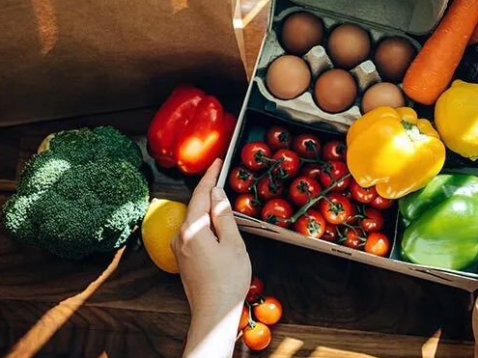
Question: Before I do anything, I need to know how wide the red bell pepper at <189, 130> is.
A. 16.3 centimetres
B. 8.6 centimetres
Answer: B.

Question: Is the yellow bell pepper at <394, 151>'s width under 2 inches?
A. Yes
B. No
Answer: B.

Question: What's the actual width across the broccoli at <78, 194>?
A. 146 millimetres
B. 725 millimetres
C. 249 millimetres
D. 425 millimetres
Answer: A.

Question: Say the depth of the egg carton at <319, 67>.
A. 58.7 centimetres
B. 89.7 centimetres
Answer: B.

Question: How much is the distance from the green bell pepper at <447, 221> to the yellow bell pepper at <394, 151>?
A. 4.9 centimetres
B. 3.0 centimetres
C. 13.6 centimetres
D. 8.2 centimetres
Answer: D.

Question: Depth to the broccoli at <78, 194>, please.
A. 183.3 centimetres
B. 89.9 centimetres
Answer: B.

